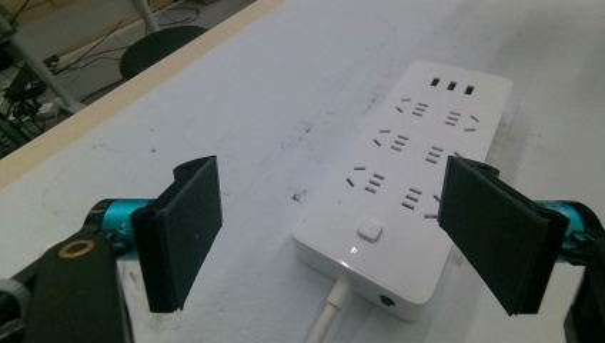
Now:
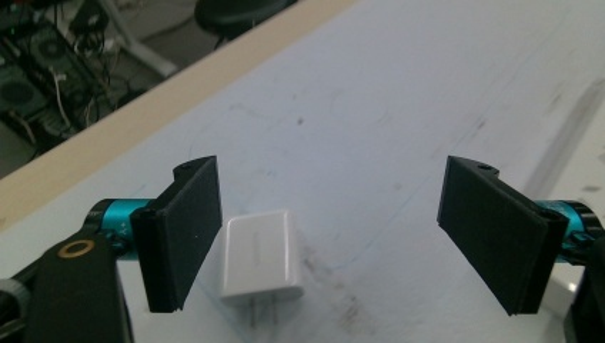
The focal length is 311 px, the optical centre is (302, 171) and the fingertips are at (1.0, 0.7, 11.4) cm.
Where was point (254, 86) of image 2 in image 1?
[120, 125]
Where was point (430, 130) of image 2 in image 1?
[263, 141]
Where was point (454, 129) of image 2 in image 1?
[283, 138]
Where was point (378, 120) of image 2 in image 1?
[221, 139]
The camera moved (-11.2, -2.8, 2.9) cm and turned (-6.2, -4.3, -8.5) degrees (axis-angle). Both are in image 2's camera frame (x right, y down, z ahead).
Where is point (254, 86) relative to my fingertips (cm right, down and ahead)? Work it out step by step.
Match in image 1: (120, 125)
Lens distortion: small
Corrected for the turn = (120, 125) rotated by (6.2, 4.3, 8.5) degrees = (157, 68)
Disparity in x = 157 − 254 = -97 px
Pixels from centre = 157 − 302 = -145 px
Depth = (focal length × move right − pixels from centre × move ahead) ÷ disparity = (311 × (-11.2) − (-145) × 2.9) ÷ (-97) = (-3483.2 − (-420.5)) ÷ (-97) = -3062.7 ÷ (-97) = 31.6 cm
Right of the camera = (x − centre x) × depth ÷ focal length = (254 − 302) × 31.6 ÷ 311 = -4.9 cm
Down from the camera = (y − centre y) × depth ÷ focal length = (86 − 171) × 31.6 ÷ 311 = -8.6 cm
Offset = (right, down, depth) − fingertips = (-4.9, -8.6, 31.6) − (1.0, 0.7, 11.4) = (-5.9, -9.3, 20.2) cm
Would closing now pinch that exact spot? no
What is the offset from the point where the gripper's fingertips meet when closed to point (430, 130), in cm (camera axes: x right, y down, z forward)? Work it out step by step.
Match in image 1: (263, 141)
Lens distortion: small
Corrected for the turn = (263, 141) rotated by (6.2, 4.3, 8.5) degrees = (293, 103)
Disparity in x = 293 − 430 = -137 px
Pixels from centre = 293 − 302 = -9 px
Depth = (focal length × move right − pixels from centre × move ahead) ÷ disparity = (311 × (-11.2) − (-9) × 2.9) ÷ (-137) = (-3483.2 − (-26.1)) ÷ (-137) = -3457.1 ÷ (-137) = 25.2 cm
Right of the camera = (x − centre x) × depth ÷ focal length = (430 − 302) × 25.2 ÷ 311 = 10.4 cm
Down from the camera = (y − centre y) × depth ÷ focal length = (130 − 171) × 25.2 ÷ 311 = -3.3 cm
Offset = (right, down, depth) − fingertips = (10.4, -3.3, 25.2) − (1.0, 0.7, 11.4) = (9.4, -4.0, 13.8) cm
Would closing now pinch that exact spot? no
